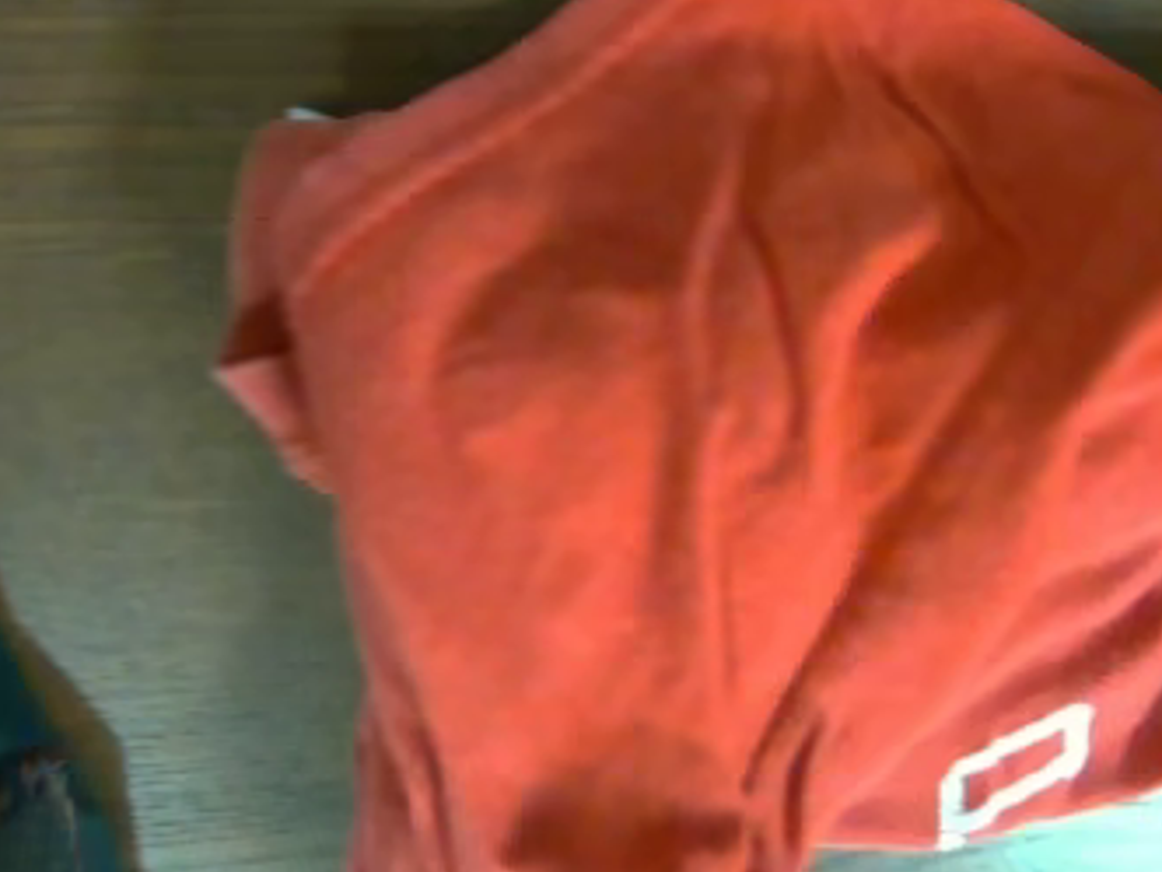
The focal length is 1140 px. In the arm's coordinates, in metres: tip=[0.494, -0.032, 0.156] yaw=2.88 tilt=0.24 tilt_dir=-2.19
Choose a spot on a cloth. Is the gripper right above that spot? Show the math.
Cloth: pixel (939, 425)
Spot straight below the gripper: (577, 441)
Error right in the image ≈ 0.072 m
Error up in the image ≈ -0.001 m
Image right, in the arm's axes = (cos(yaw), sin(yaw)) = (cos(2.88), sin(2.88)) = (-0.966, 0.259)
Image up, in the arm's axes = (-sin(yaw), cos(yaw)) = (-0.259, -0.966)
Move = error right × image right + error up × image up = 0.072 × (-0.966, 0.259) + (-0.001) × (-0.259, -0.966) = (-0.069, 0.020) m
Target = tip + move = (0.494, -0.032) + (-0.069, 0.020) = (0.425, -0.012) m
Length of the move = √((-0.069)² + 0.020²) = 0.072 m
Lined up (within 0.02 m)? 0.072 ≥ 0.02, so no
